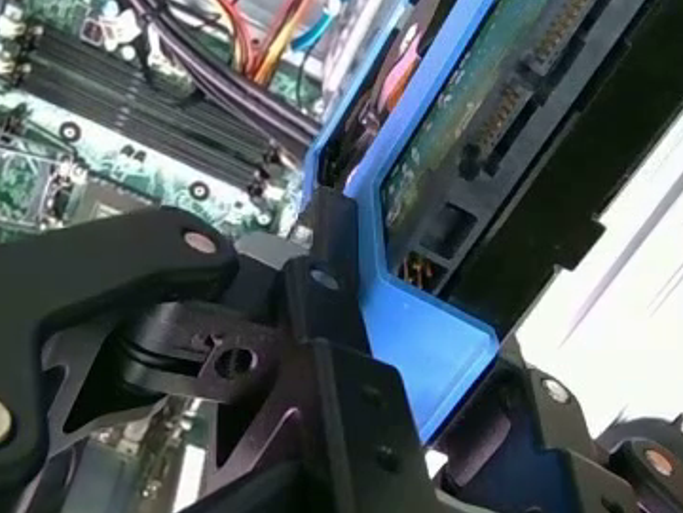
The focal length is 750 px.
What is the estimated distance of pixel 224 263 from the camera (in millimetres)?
112

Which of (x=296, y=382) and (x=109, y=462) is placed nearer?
(x=296, y=382)

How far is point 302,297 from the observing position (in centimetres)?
11.1

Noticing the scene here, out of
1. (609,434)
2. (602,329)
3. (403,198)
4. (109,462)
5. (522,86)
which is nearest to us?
(522,86)

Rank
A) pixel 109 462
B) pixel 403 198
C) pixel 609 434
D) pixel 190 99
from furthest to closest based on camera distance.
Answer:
pixel 609 434
pixel 109 462
pixel 190 99
pixel 403 198

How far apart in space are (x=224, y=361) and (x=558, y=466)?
51 mm

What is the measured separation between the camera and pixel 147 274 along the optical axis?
3.83 inches

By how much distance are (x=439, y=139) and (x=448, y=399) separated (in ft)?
0.154

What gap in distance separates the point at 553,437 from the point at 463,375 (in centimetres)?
2.2

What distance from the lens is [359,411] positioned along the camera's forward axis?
86 mm

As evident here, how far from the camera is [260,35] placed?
40.1 centimetres

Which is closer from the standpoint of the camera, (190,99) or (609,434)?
(190,99)

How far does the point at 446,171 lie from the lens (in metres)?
0.131

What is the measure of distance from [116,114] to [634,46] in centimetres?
32.9

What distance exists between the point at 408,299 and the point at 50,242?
0.056 meters

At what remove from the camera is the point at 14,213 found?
0.425 metres

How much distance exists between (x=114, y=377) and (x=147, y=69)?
0.294 meters

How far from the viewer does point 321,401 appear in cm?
8.5

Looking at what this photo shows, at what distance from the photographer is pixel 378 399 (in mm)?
89

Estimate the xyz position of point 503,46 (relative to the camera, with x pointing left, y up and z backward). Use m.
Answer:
(-0.027, 0.034, -0.127)

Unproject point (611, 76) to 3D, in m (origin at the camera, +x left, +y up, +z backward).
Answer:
(-0.041, 0.027, -0.117)

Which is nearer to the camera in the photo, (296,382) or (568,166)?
(296,382)

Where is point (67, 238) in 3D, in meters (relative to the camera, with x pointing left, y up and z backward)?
(0.035, 0.002, -0.097)
